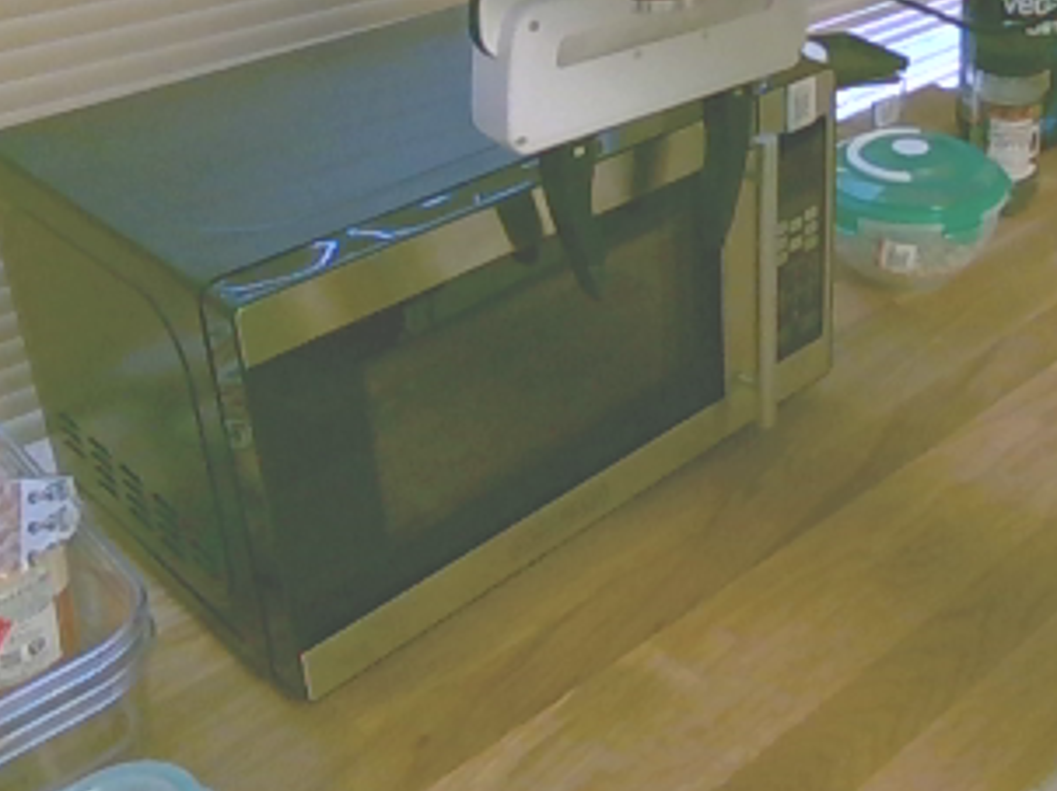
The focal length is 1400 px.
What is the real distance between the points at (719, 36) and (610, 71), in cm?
7.1
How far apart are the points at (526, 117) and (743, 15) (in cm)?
14.1
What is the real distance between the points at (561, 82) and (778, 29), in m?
0.144
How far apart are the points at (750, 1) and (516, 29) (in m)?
0.149
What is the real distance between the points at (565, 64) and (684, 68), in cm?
7.7
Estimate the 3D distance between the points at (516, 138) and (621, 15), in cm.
8.0
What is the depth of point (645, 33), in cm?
69.8
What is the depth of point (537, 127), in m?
0.668
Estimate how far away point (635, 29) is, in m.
0.693
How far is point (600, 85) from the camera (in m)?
0.686
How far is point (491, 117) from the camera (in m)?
0.664
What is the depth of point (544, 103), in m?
0.666
